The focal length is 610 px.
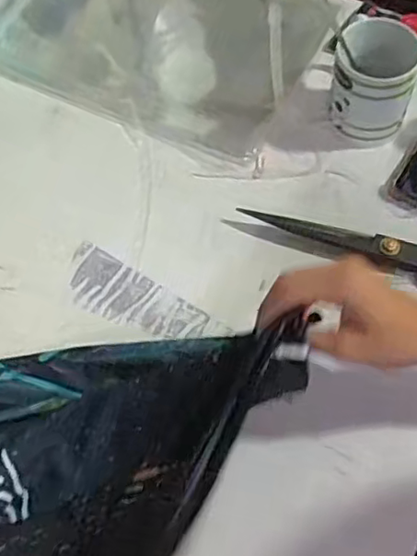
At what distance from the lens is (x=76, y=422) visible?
0.501 metres

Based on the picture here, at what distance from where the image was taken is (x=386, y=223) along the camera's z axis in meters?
0.576

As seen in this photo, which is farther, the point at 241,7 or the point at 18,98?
the point at 241,7

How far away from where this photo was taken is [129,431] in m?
0.479

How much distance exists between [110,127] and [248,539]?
440mm

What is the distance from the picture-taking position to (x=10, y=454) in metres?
0.489

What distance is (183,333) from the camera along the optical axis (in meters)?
0.560

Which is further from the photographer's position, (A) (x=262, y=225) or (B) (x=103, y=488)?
(A) (x=262, y=225)

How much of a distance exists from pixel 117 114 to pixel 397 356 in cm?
41.0

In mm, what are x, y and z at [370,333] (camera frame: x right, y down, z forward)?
(110, 38, 411)

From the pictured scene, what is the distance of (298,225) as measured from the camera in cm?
57.7

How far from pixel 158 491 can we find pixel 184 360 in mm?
99

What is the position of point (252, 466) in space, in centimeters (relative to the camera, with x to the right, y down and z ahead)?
(3.6, 15.1, 48.7)

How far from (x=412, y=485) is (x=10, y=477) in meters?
0.317

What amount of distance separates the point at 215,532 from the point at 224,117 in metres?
0.410

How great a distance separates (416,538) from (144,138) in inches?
18.07

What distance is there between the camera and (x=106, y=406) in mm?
499

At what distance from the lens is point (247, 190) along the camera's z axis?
607 millimetres

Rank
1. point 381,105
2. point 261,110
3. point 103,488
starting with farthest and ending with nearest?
point 261,110
point 381,105
point 103,488

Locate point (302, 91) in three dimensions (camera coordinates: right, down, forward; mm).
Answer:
(103, -204, 671)

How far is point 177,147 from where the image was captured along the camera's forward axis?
651mm

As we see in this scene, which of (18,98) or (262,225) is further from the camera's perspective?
(18,98)

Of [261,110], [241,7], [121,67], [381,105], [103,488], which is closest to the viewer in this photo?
[103,488]
